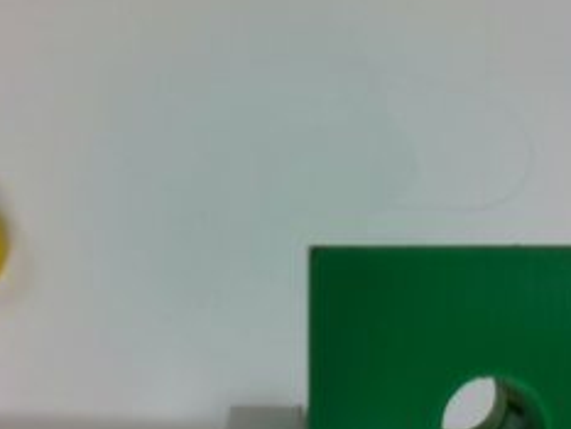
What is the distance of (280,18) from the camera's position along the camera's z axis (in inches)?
14.28

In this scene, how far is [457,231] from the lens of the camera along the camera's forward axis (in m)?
0.363

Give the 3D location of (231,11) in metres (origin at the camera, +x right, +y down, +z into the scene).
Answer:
(-0.026, -0.097, 0.363)

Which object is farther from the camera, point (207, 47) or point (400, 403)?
point (207, 47)

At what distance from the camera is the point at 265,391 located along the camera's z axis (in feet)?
1.196

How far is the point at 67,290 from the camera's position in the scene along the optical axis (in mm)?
365

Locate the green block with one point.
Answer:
(412, 341)

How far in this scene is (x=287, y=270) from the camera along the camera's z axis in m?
0.364

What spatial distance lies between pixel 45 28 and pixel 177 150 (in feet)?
0.279

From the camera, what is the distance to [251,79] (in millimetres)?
363

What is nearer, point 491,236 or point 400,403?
point 400,403

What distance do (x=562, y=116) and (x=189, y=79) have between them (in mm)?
180

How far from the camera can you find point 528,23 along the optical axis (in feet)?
1.189

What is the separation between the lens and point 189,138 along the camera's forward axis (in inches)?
14.32

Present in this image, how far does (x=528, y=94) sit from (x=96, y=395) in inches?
9.99

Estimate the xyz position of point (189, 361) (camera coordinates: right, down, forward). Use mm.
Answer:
(-46, 72, 365)

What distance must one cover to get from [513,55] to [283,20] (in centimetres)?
11.1
